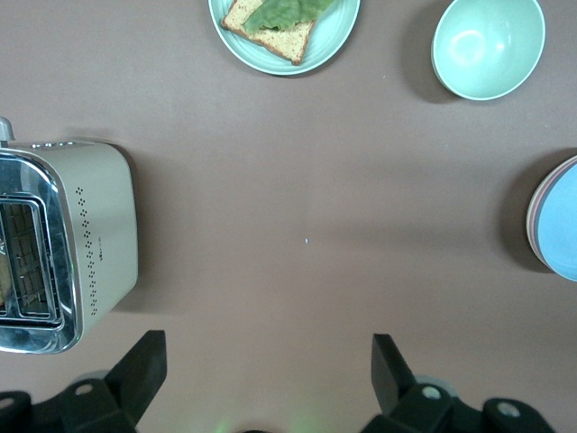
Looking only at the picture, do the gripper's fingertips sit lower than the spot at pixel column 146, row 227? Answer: Yes.
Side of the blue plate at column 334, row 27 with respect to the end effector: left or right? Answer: Right.
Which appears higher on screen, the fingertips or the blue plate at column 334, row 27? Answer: The blue plate at column 334, row 27.
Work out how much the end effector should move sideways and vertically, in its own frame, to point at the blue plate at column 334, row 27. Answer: Right by 6.7 cm, up by 29.4 cm.
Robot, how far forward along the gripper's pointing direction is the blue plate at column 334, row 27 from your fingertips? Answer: Approximately 33.1 cm.
